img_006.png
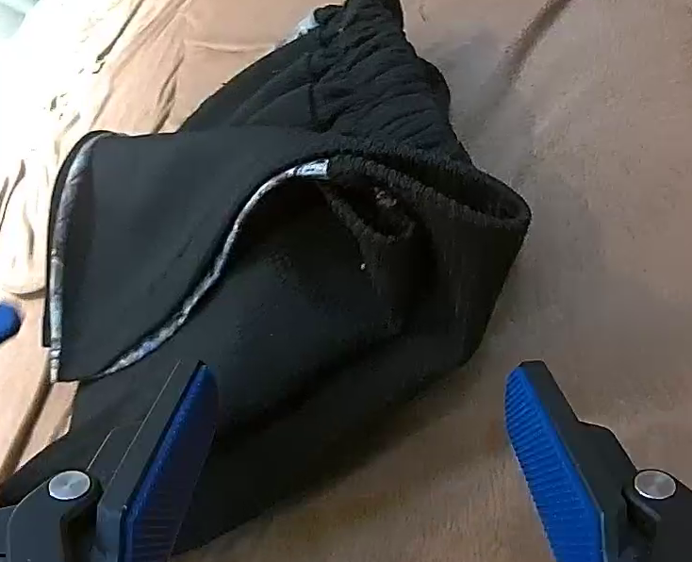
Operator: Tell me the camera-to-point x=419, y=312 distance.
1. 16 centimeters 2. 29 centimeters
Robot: 1.
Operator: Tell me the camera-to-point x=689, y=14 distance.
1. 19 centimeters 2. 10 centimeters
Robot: 1.
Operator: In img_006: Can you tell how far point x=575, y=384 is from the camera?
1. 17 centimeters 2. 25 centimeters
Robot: 1.
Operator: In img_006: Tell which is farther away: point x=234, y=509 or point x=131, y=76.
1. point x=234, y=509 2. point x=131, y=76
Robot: 2.
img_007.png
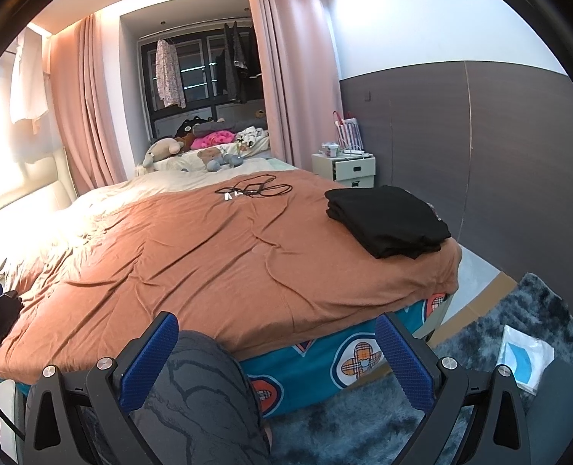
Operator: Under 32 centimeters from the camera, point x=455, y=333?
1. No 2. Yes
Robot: 1.
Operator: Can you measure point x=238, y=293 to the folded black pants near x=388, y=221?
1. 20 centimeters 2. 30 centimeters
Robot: 2.
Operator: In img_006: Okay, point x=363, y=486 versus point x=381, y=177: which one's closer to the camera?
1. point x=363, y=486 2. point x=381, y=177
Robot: 2.
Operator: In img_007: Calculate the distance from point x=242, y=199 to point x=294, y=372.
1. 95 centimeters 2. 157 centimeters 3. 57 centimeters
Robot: 3.
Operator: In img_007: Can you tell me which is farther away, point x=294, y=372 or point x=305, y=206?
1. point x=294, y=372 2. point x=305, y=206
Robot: 2.
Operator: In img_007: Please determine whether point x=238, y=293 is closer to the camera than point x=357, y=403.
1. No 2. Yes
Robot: 2.
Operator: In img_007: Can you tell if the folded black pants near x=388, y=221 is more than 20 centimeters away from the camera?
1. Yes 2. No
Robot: 1.
